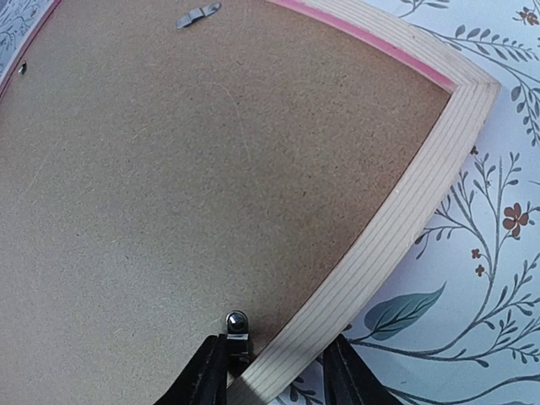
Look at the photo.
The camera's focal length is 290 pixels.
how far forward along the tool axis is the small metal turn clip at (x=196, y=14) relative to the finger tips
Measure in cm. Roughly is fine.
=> 9
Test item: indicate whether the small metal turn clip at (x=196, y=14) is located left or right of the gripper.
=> left
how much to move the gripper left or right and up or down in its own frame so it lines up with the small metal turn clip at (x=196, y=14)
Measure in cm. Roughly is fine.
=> left by 4, then up by 12
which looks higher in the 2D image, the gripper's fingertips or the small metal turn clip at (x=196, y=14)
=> the small metal turn clip at (x=196, y=14)
